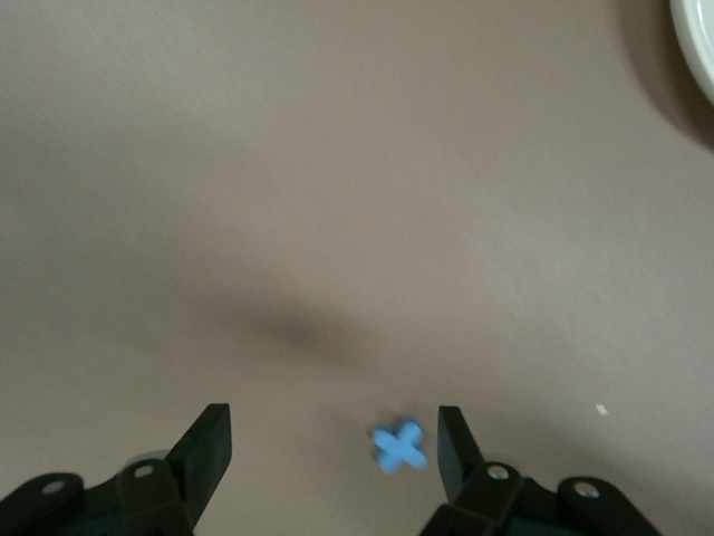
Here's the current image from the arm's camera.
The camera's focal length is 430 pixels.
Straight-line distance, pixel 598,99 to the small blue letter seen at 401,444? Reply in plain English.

Close to 0.197 m.

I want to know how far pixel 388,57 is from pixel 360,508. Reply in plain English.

approx 0.230 m

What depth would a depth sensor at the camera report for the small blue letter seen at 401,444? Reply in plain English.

Maybe 0.220 m.

